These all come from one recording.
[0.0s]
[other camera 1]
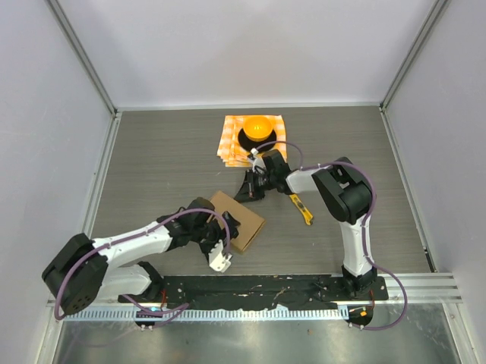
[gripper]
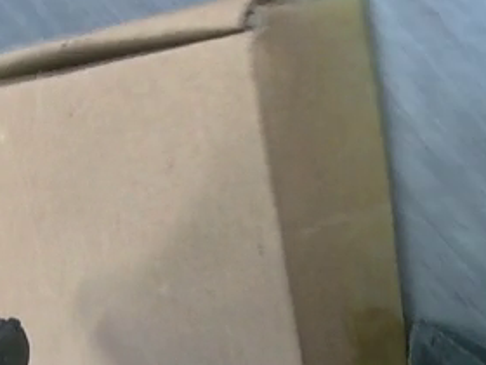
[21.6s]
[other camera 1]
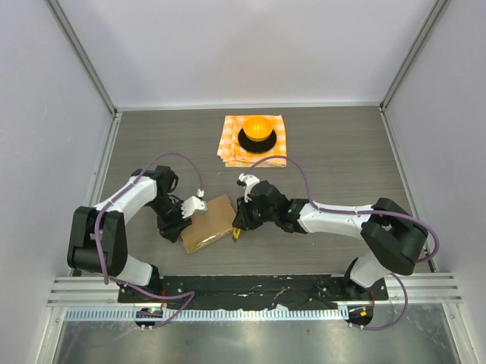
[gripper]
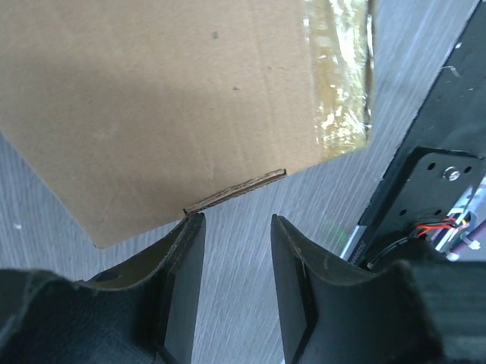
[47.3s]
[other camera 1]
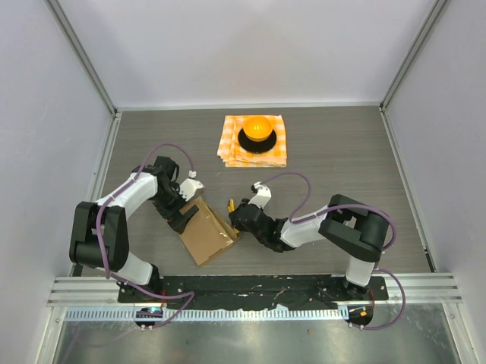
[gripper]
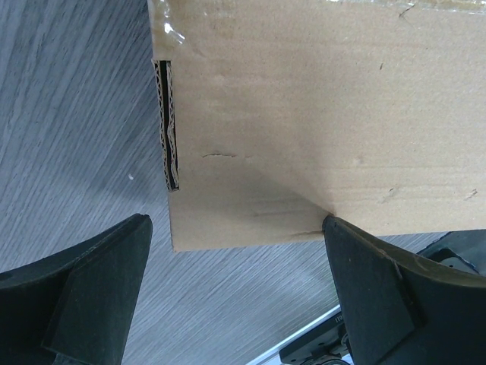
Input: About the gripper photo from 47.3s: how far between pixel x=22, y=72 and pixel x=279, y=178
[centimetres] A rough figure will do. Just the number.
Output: 11
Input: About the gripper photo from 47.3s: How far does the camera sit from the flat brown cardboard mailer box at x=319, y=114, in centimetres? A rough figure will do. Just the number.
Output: 11
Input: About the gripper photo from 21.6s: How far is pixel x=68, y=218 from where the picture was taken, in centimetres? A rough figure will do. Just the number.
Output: 15
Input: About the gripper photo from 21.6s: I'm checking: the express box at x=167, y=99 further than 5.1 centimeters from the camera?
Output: Yes
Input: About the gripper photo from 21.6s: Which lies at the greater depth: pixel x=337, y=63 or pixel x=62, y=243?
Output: pixel x=62, y=243
